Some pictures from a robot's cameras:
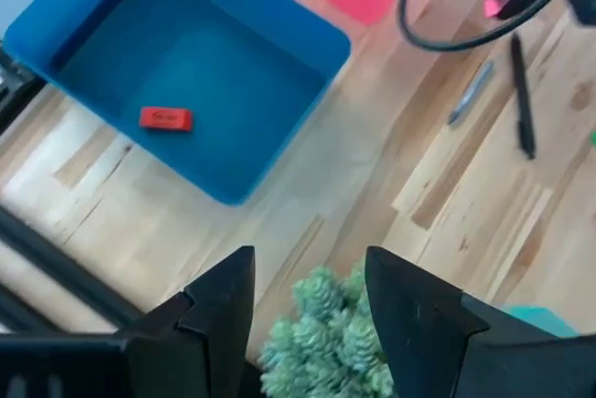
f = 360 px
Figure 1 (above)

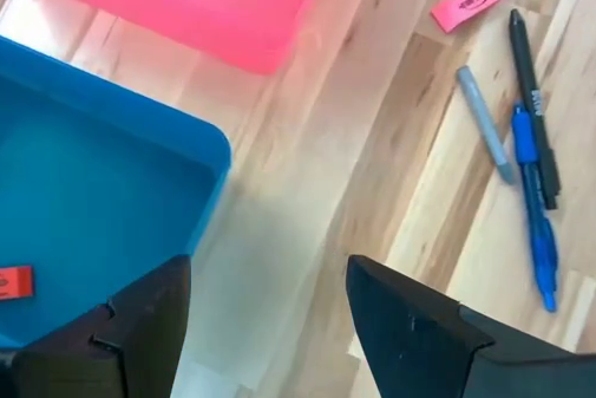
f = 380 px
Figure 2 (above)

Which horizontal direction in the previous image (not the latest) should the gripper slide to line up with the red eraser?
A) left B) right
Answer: A) left
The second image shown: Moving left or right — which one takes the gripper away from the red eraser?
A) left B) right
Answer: B) right
